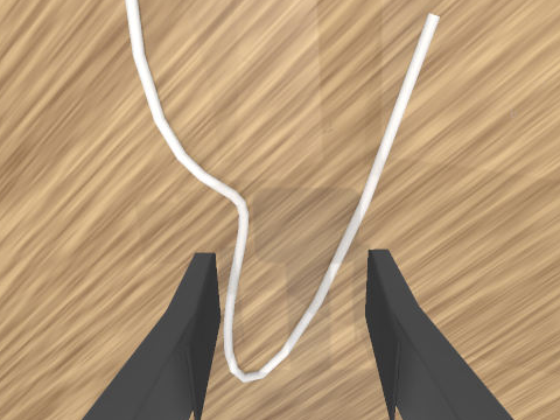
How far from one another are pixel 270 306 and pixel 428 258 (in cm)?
6.1

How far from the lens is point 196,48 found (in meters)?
0.158

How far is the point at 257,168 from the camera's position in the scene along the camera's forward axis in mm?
173

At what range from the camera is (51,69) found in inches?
6.44

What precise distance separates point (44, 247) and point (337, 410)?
13.2cm

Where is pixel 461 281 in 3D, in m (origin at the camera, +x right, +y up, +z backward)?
(0.066, -0.026, -0.187)

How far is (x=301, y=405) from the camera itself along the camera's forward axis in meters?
0.216

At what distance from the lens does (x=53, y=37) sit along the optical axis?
160 millimetres

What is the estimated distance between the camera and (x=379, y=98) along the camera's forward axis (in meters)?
0.161

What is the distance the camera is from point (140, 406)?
0.283 ft

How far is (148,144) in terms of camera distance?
0.172m

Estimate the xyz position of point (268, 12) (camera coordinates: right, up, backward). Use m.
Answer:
(-0.003, 0.057, -0.153)

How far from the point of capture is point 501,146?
16.5 centimetres

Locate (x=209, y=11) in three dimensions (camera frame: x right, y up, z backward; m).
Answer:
(-0.020, 0.057, -0.154)

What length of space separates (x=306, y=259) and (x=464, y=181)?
2.39 inches

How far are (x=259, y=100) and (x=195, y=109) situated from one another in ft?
0.067
